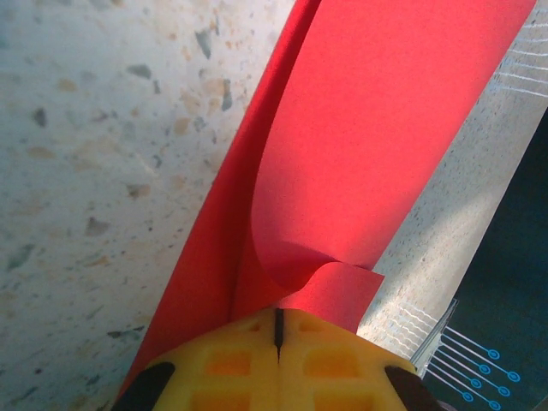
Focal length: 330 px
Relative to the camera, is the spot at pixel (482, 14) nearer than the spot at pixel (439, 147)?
yes
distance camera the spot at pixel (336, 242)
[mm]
about 103 millimetres
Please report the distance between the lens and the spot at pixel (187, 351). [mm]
about 68 millimetres
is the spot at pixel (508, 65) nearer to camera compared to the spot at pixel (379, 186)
no
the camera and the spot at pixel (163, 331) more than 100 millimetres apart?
no
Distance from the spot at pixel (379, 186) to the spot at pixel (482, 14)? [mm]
about 67 millimetres
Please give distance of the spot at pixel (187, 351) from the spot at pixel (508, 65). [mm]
about 215 millimetres
